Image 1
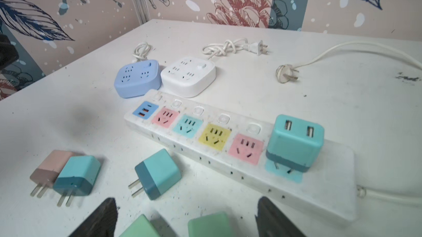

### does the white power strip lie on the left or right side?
Right

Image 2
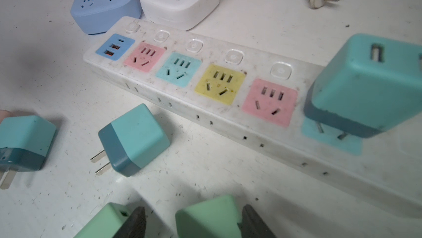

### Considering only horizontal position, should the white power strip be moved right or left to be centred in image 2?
Left

